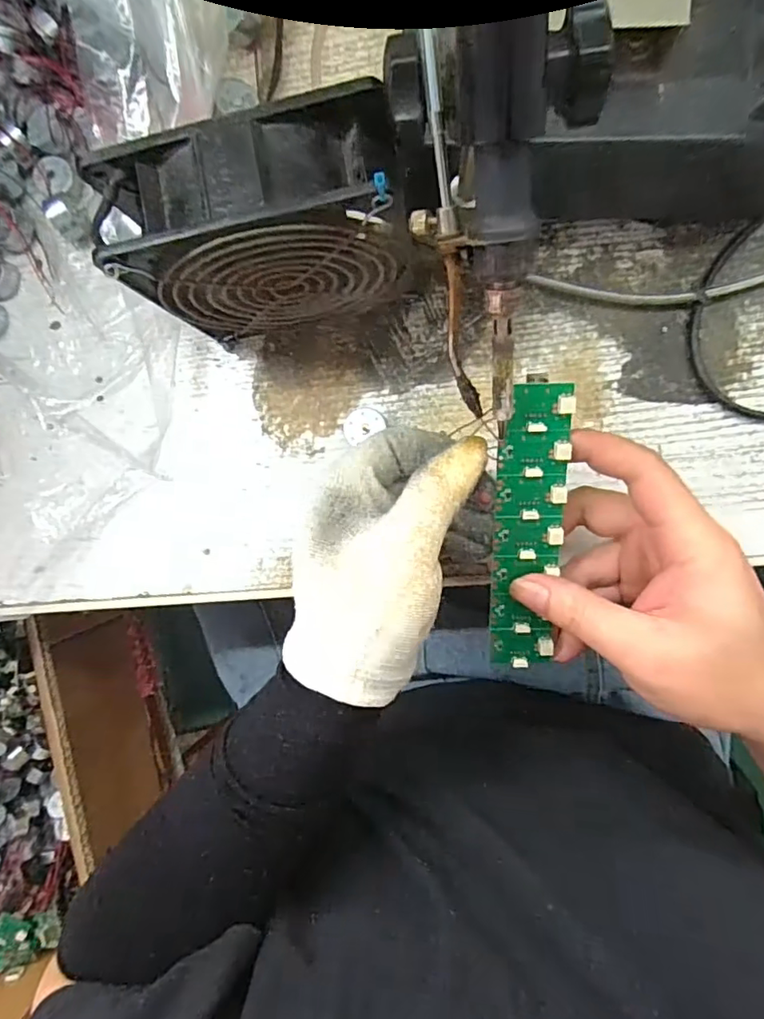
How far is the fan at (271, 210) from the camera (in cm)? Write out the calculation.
Endpoints: (92, 260), (395, 184)
True size ≈ 14.7 cm
Size in pixels = √((395 - 92)² + (260 - 184)²) = 312 px
Focal length ≈ 560 px
Depth = focal length · true size / size in pixels = 560 · 14.7 / 312 = 26.4 cm
